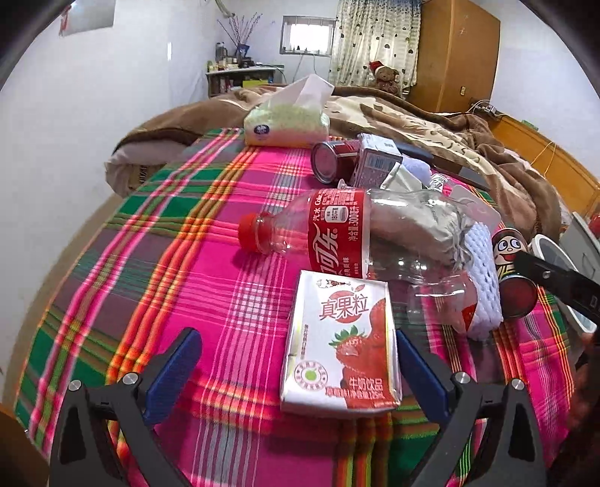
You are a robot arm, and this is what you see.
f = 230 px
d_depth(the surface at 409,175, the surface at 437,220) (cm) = 5.1
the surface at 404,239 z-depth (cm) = 12.2
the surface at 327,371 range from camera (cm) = 8.9
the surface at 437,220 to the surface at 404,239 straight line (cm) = 2.5
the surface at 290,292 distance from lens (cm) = 15.4
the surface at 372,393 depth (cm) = 8.2
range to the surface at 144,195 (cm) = 22.9
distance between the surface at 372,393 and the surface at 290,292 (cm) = 8.8
